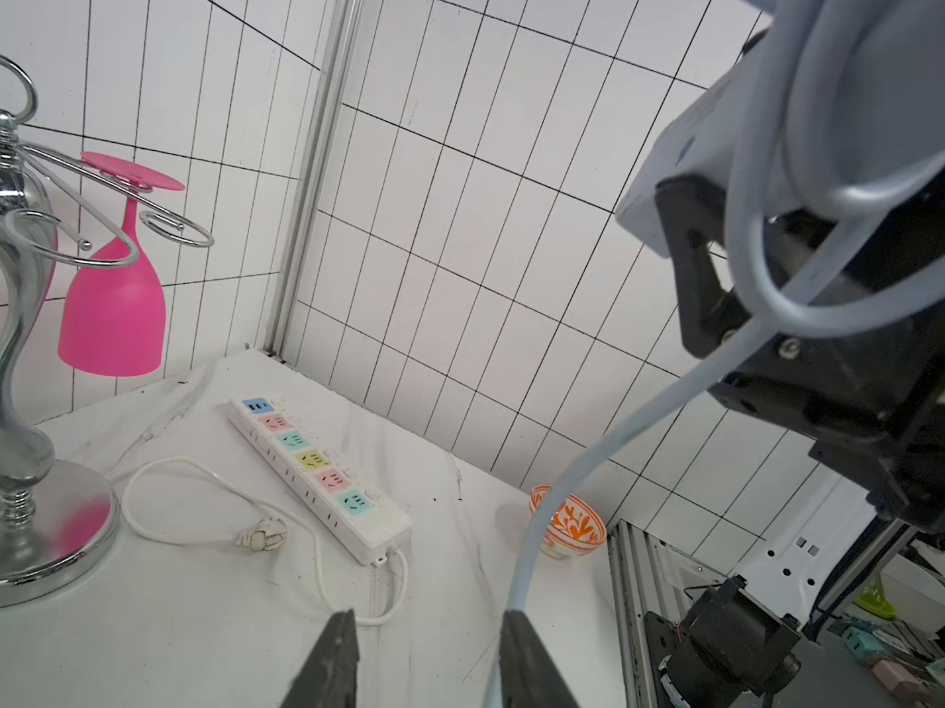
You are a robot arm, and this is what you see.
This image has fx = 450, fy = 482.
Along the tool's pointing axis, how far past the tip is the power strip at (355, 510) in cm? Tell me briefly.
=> About 33.3 centimetres, forward only.
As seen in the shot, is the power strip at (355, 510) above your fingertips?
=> Yes.
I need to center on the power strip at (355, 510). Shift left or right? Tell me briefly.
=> The answer is left.
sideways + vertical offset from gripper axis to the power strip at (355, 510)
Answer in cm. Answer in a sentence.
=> Move the gripper 7.4 centimetres to the left and 27.2 centimetres down.
